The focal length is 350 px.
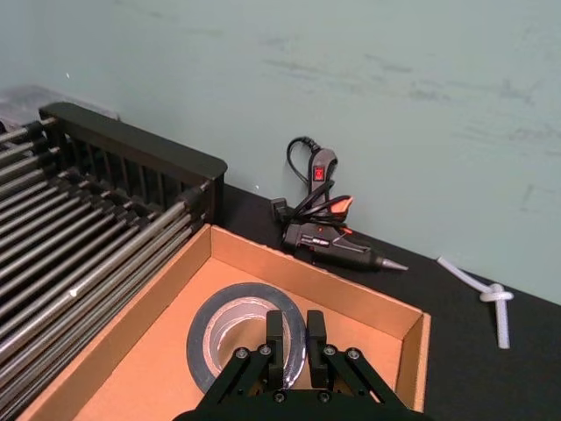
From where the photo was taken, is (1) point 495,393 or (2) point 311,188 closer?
(1) point 495,393

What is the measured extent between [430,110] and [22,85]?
57.5 cm

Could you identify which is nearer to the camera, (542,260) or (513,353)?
(513,353)

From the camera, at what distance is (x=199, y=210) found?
29.7 cm

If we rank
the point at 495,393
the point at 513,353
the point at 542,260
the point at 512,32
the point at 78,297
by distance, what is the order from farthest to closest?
the point at 542,260
the point at 513,353
the point at 495,393
the point at 512,32
the point at 78,297

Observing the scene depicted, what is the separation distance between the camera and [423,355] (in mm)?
237

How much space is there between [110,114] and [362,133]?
0.333 meters

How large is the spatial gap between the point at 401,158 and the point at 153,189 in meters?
0.244

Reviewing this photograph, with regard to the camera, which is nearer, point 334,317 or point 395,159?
point 334,317

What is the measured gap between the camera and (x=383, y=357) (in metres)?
0.275

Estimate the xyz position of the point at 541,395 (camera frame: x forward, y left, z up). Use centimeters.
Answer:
(26.6, -20.1, -13.9)

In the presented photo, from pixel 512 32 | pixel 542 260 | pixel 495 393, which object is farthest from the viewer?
pixel 542 260

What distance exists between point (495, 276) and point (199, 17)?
39.6 cm

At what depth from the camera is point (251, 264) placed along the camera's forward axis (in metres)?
0.318

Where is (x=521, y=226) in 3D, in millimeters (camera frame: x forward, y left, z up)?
(312, -217, -10)

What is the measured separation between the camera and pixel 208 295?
30.1 cm

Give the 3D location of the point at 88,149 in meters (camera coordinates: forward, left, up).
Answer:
(0.349, 0.199, 0.067)

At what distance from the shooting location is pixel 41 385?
197 millimetres

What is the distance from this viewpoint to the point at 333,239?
0.337 metres

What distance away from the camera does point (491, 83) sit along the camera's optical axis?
10.29 inches

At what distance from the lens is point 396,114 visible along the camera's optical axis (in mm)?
303

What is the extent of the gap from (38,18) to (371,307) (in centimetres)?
52.2

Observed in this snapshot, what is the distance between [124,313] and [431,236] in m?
0.293
